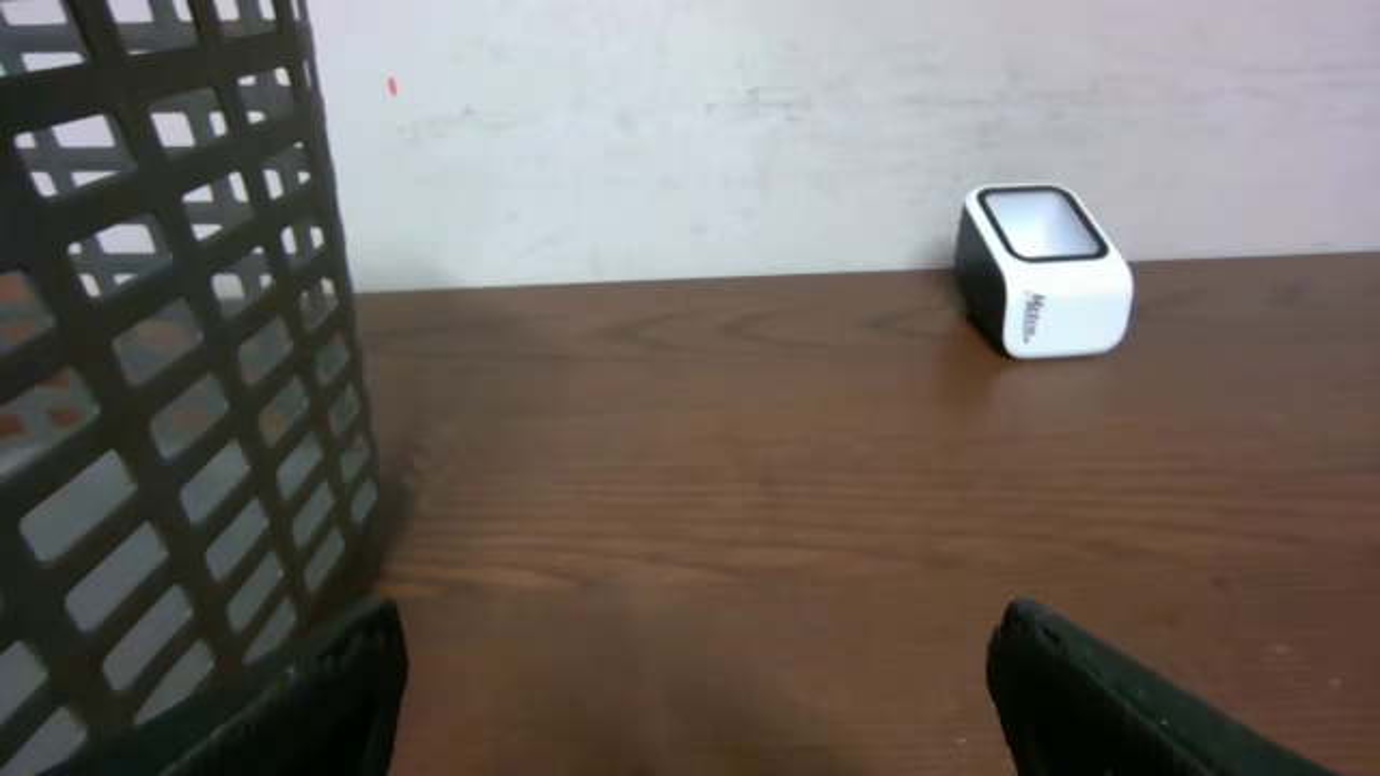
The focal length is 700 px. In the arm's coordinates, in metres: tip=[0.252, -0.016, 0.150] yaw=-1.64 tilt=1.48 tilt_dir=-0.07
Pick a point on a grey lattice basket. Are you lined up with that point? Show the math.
Grey lattice basket: at (188, 470)
Going straight down, the gripper lands: below the image
Gap right in the image ≈ -0.138 m
Gap up in the image ≈ 0.087 m
Image right, in the arm's axes = (cos(yaw), sin(yaw)) = (cos(-1.64), sin(-1.64)) = (-0.069, -0.998)
Image up, in the arm's axes = (-sin(yaw), cos(yaw)) = (0.998, -0.069)
Move = gap right × image right + gap up × image up = -0.138 × (-0.069, -0.998) + 0.087 × (0.998, -0.069) = (0.096, 0.132) m
Goal = tip + move = (0.252, -0.016) + (0.096, 0.132) = (0.348, 0.116) m
Distance to move = √(0.096² + 0.132²) = 0.163 m
Lined up (within 0.02 m)? 0.163 ≥ 0.02, so no
